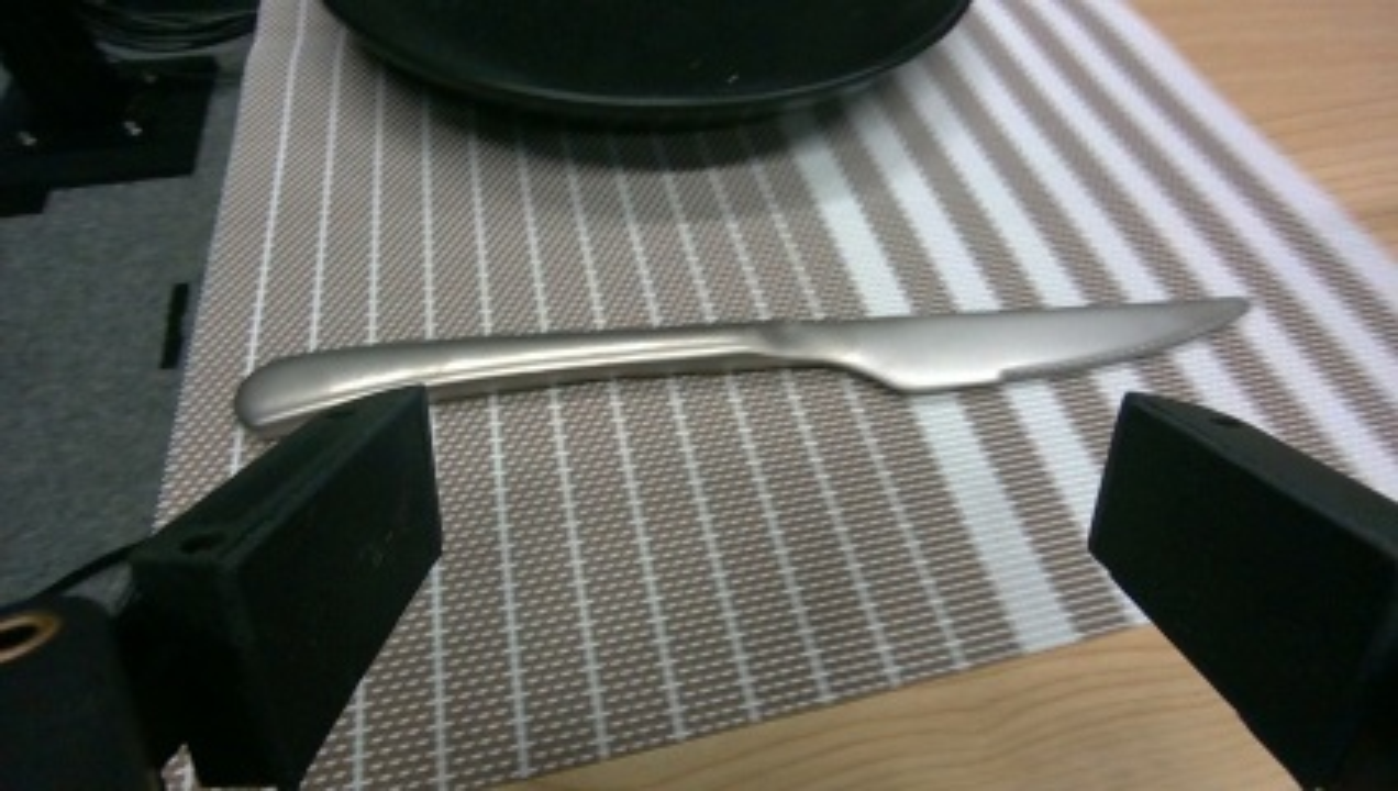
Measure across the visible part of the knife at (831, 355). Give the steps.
True size ~ 22.4 cm
Endpoints: (234, 396), (1227, 328)
Size in the image = sqrt((1227 - 234)**2 + (396 - 328)**2) = 995 px
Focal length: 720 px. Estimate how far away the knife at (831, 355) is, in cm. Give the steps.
Depth = focal length * true size / size in the image = 720 * 22.4 / 995 = 16.2 cm
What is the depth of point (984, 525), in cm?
14.1
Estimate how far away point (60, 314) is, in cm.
86.7
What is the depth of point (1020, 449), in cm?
15.1
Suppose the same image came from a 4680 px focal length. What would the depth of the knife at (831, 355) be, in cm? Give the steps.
Depth = focal length * true size / size in the image = 4680 * 22.4 / 995 = 105.4 cm
